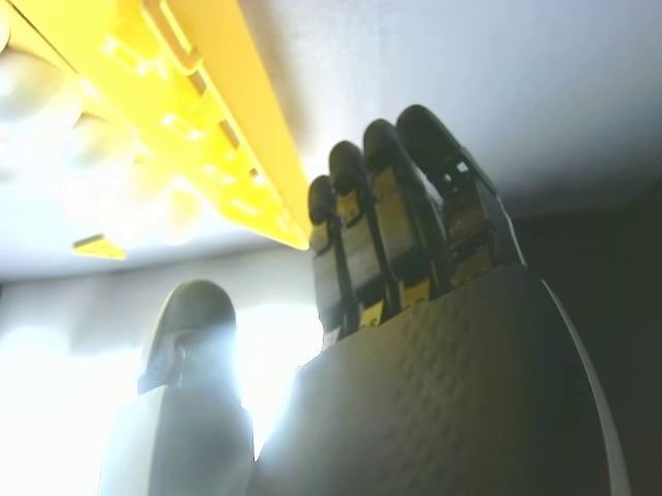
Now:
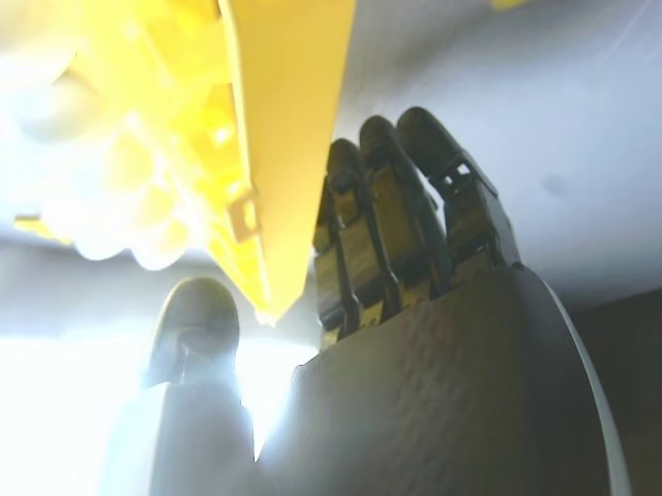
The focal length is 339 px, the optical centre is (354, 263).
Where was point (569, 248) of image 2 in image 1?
[590, 99]
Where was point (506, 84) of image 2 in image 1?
out of view
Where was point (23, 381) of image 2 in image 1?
[119, 389]
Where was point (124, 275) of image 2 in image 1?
[176, 279]
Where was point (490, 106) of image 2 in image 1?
out of view
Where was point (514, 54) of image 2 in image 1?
out of view
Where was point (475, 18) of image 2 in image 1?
out of view
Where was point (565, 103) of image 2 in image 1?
out of view
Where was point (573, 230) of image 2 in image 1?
[581, 71]
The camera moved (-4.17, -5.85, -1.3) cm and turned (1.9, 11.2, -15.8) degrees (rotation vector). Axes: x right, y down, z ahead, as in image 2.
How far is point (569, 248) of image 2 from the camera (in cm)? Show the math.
In image 1: (590, 99)
Lens distortion: small
Without the rotation = (590, 99) rotated by (-1.9, -11.2, 15.8) degrees = (529, 183)
Parallax in y = 183 − 248 = -65 px
Pixels from centre = 183 − 263 = -80 px
Depth = (focal length × move down − pixels from centre × move ahead) / parallax = (339 × (-5.85) − (-80) × (-1.3)) / (-65) = (-1983.15 − 104) / (-65) = -2087.15 / (-65) = 32.1 cm
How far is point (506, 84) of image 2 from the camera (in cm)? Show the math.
In image 1: out of view, so can't triangulate
Depth ≈ 16.1 cm
